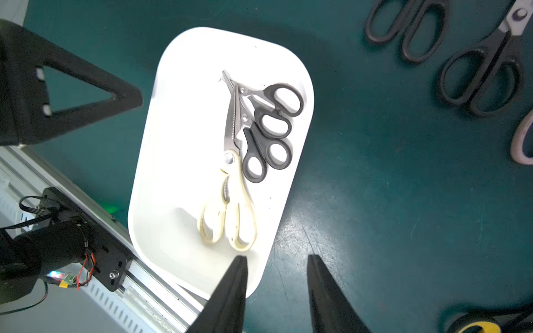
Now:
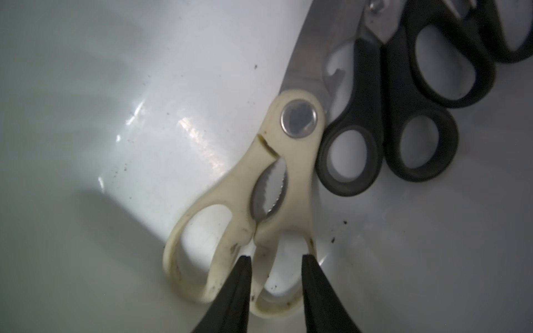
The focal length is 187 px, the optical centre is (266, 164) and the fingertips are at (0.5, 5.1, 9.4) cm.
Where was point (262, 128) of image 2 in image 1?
[221, 165]
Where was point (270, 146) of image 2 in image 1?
[224, 171]
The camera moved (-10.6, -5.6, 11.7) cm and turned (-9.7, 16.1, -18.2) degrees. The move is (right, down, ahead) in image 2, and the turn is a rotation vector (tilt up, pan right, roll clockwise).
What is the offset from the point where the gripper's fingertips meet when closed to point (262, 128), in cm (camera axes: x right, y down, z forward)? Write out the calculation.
In image 1: (221, 165)
Lens distortion: small
Corrected for the turn = (221, 165) rotated by (9.7, -16.1, 18.2) degrees = (167, 106)
Parallax in x = 167 − 262 = -95 px
Pixels from centre = 167 − 266 = -99 px
Depth = (focal length × move right − pixels from centre × move ahead) ÷ parallax = (187 × (-10.6) − (-99) × 11.7) ÷ (-95) = (-1982.2 − (-1158.3)) ÷ (-95) = -823.9 ÷ (-95) = 8.7 cm
Right of the camera = (x − centre x) × depth ÷ focal length = (262 − 266) × 8.7 ÷ 187 = -0.2 cm
Down from the camera = (y − centre y) × depth ÷ focal length = (128 − 164) × 8.7 ÷ 187 = -1.7 cm
Offset = (right, down, depth) − fingertips = (-0.2, -1.7, 8.7) − (0.5, 5.1, 9.4) = (-0.7, -6.8, -0.7) cm
Is that point where the fingertips would close? no
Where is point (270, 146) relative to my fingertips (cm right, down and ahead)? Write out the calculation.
In image 1: (224, 171)
Lens distortion: small
Corrected for the turn = (224, 171) rotated by (9.7, -16.1, 18.2) degrees = (168, 114)
Parallax in x = 168 − 270 = -102 px
Pixels from centre = 168 − 266 = -98 px
Depth = (focal length × move right − pixels from centre × move ahead) ÷ parallax = (187 × (-10.6) − (-98) × 11.7) ÷ (-102) = (-1982.2 − (-1146.6)) ÷ (-102) = -835.6 ÷ (-102) = 8.2 cm
Right of the camera = (x − centre x) × depth ÷ focal length = (270 − 266) × 8.2 ÷ 187 = 0.2 cm
Down from the camera = (y − centre y) × depth ÷ focal length = (146 − 164) × 8.2 ÷ 187 = -0.8 cm
Offset = (right, down, depth) − fingertips = (0.2, -0.8, 8.2) − (0.5, 5.1, 9.4) = (-0.3, -5.9, -1.2) cm
Is that point where the fingertips would close? no
